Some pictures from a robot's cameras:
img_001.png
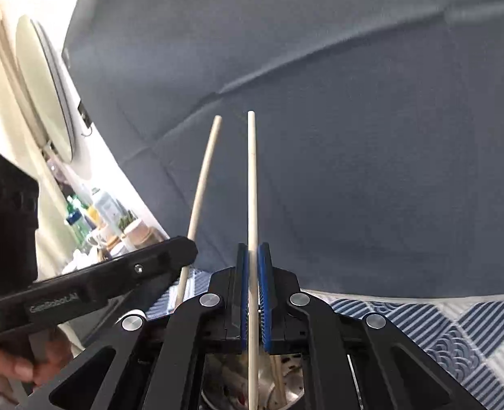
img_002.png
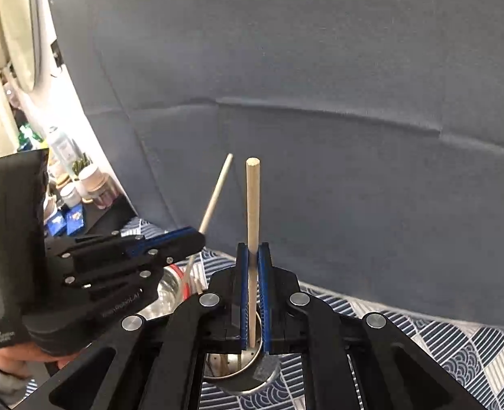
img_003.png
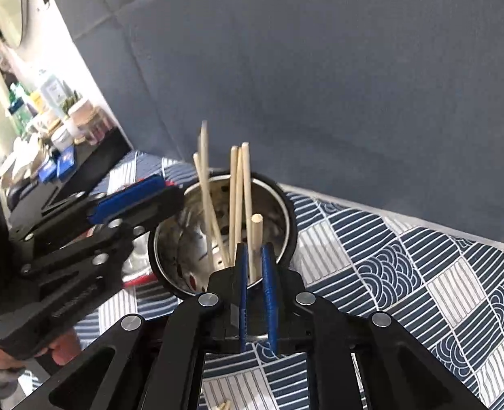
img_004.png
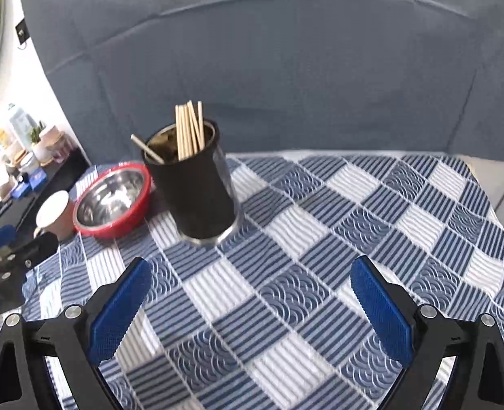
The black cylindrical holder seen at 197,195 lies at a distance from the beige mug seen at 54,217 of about 33.8 centimeters.
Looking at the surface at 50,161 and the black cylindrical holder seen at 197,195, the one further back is the surface at 50,161.
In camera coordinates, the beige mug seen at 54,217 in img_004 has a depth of 38.9 centimeters.
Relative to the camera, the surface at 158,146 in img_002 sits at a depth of 34.9 centimeters.
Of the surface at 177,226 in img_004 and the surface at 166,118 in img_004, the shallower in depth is the surface at 177,226 in img_004.
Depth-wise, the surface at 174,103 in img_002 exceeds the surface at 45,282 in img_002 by 16.6 centimeters.
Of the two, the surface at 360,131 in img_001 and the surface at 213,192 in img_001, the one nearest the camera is the surface at 360,131 in img_001.
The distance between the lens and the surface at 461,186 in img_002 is 16.1 centimeters.
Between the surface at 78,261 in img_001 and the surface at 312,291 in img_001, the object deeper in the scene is the surface at 78,261 in img_001.
